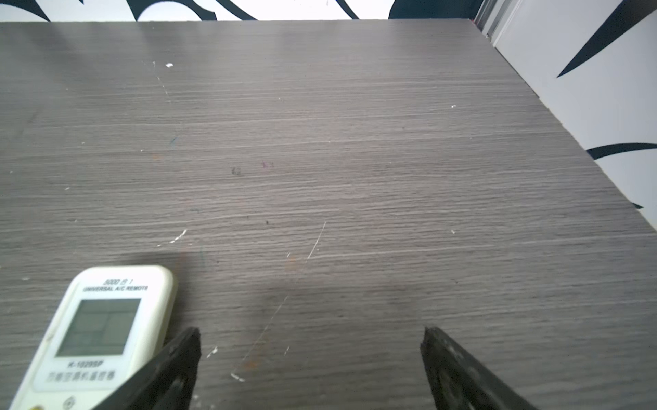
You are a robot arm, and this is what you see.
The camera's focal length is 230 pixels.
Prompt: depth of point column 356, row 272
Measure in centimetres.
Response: 14.4

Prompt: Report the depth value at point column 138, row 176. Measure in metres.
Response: 0.181

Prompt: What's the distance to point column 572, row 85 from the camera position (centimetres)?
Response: 27.1

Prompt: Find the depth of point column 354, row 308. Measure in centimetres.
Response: 13.3

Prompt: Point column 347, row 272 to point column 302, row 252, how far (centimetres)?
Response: 3.1

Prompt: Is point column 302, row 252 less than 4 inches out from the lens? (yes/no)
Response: No.

